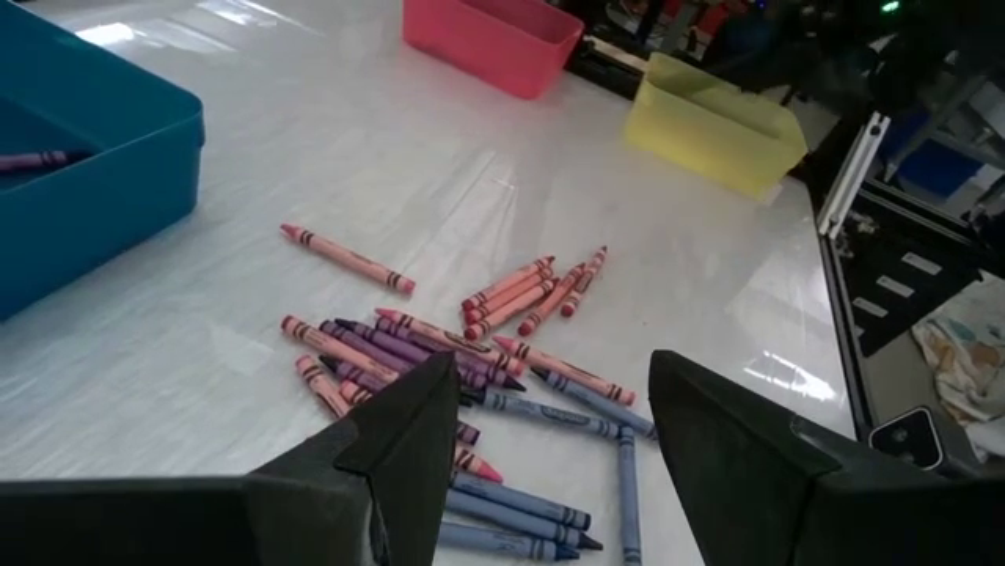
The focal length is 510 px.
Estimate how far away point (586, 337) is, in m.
0.344
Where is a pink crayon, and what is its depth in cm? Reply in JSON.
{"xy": [339, 253], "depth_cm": 31.8}
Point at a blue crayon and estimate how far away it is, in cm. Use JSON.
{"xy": [465, 481], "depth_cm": 23.5}
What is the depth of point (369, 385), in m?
0.261
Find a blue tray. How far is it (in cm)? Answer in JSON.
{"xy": [85, 102], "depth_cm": 30.8}
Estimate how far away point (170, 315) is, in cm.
25.9
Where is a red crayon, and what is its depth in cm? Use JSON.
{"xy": [294, 327], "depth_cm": 27.2}
